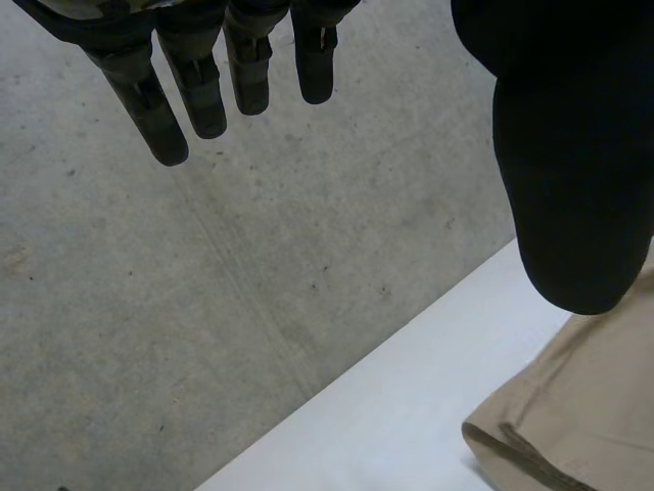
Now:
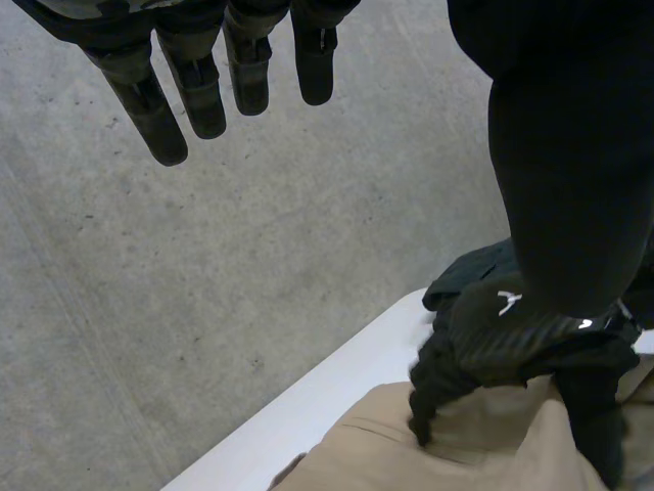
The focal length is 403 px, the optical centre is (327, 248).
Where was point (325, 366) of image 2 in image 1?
[454, 294]
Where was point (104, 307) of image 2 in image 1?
[241, 238]
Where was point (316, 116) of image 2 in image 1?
[428, 29]
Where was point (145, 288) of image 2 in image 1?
[275, 220]
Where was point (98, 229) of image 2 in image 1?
[229, 165]
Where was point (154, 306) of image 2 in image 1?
[285, 236]
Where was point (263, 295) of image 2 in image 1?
[385, 223]
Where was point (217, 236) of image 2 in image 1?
[336, 166]
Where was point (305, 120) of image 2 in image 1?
[416, 36]
